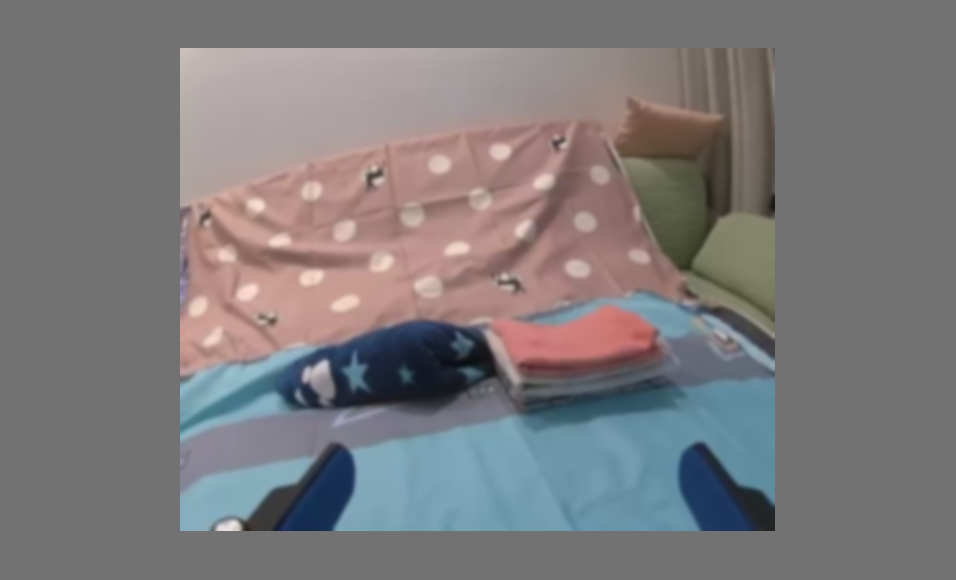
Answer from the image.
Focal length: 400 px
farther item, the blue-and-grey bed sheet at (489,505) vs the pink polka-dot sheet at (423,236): The pink polka-dot sheet
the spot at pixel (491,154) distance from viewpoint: 123.3 centimeters
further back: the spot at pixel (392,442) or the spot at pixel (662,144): The spot at pixel (662,144)
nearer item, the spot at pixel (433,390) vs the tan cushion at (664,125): The spot at pixel (433,390)
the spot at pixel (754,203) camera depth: 119.3 centimeters
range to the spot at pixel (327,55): 115.0 centimeters
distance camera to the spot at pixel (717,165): 132.3 centimeters
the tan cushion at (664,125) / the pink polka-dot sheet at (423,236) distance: 91.2 centimeters
